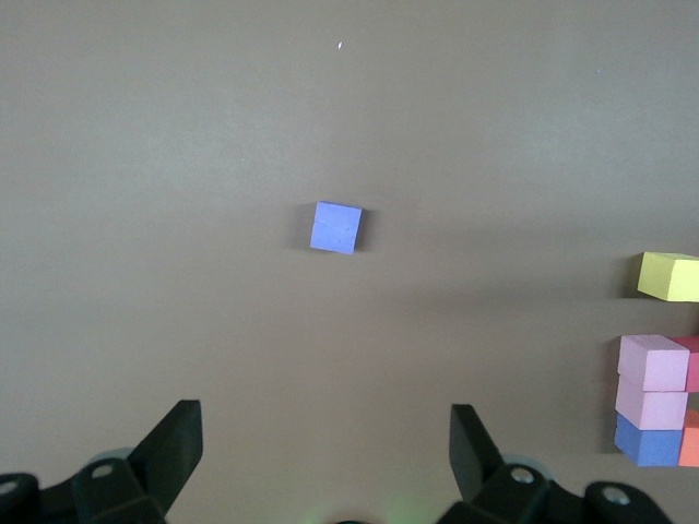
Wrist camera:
1. From the camera's point of view, is the loose purple cube at (x=336, y=228) more than 90 cm away?
no
2. pixel (x=360, y=320) further than 49 cm from cam
yes
3. Straight-line distance, pixel (x=446, y=40) to the loose purple cube at (x=336, y=228) (centimetres)?
around 29.8 cm
4. How much is the distance from pixel (x=257, y=106) to pixel (x=683, y=235) (centimetres)?
around 64.8 cm
5. Tell me how far it is between pixel (x=365, y=212) and pixel (x=471, y=472). (Unit: centimetres)
around 51.4 cm
6. What's the depth of pixel (x=471, y=472) in this frame (centimetres)?
around 12.4 cm
7. Say the depth of pixel (x=683, y=235). (Unit: centimetres)
around 62.0 cm
8. What distance separates pixel (x=121, y=85) from pixel (x=360, y=320) (centimetres)?
around 48.0 cm
